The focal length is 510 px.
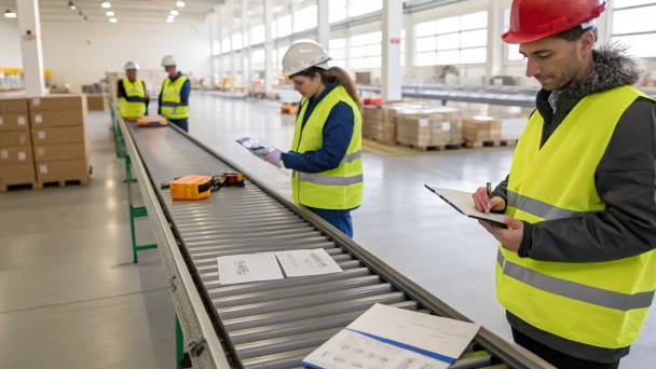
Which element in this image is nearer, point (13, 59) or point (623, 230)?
point (623, 230)

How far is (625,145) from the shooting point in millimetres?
1257

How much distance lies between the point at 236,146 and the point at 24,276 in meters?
7.18

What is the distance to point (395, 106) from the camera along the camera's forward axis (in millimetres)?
11633

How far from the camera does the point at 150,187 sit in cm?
337

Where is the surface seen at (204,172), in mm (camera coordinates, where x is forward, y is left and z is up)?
(3991, 959, 99)

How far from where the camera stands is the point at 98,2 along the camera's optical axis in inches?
1143

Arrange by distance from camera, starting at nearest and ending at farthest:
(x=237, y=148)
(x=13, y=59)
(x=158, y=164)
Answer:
(x=158, y=164) → (x=237, y=148) → (x=13, y=59)

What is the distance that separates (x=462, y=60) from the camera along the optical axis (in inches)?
764

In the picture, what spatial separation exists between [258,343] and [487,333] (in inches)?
25.4

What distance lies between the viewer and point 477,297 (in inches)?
149

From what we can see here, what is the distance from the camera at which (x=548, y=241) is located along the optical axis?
134cm

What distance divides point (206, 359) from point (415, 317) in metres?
0.62

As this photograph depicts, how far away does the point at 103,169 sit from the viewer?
9.03m

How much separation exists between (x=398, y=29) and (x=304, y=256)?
11.2 m

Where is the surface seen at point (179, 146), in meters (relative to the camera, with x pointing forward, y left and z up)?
(5.45, 1.58, 0.41)

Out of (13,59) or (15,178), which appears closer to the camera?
(15,178)

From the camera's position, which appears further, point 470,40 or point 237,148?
point 470,40

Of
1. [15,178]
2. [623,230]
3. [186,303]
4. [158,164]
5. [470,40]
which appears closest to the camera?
[623,230]

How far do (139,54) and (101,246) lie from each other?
35.4 metres

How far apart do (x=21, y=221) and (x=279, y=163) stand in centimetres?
431

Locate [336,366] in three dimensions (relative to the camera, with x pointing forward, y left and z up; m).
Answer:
(1.29, -0.02, -0.45)

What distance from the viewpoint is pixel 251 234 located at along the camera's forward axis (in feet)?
8.07
